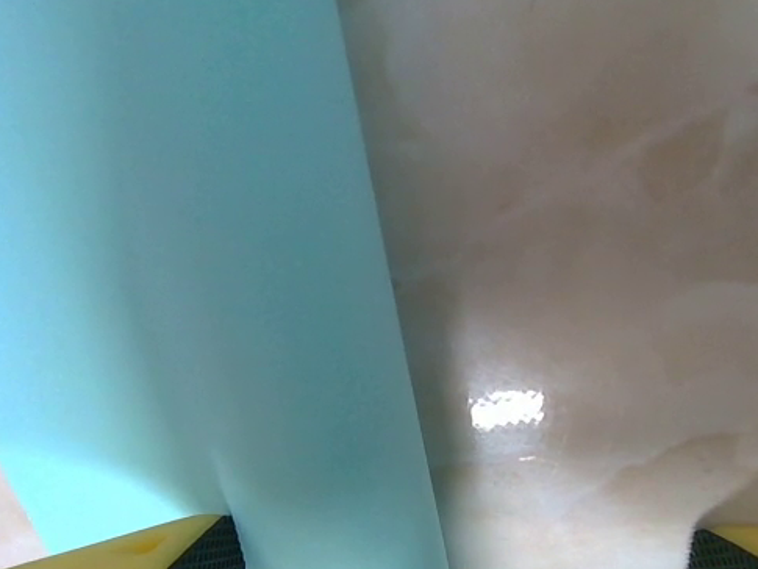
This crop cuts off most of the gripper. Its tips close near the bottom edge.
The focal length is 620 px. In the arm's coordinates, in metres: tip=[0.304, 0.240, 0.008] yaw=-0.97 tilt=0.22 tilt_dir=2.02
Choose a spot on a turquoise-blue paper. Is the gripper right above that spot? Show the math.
Turquoise-blue paper: pixel (186, 350)
Where the gripper would land: (478, 531)
Offset right in the picture ≈ -0.040 m
Offset up in the picture ≈ 0.030 m
Picture right, in the arm's axes = (cos(yaw), sin(yaw)) = (cos(-0.97), sin(-0.97)) = (0.565, -0.825)
Picture up, in the arm's axes = (-sin(yaw), cos(yaw)) = (0.825, 0.565)
Move = offset right × picture right + offset up × picture up = -0.040 × (0.565, -0.825) + 0.030 × (0.825, 0.565) = (0.002, 0.050) m
Target = tip + move = (0.304, 0.240) + (0.002, 0.050) = (0.306, 0.290) m
Distance to move = √(0.002² + 0.050²) = 0.050 m
Lined up (within 0.02 m)? 0.050 ≥ 0.02, so no
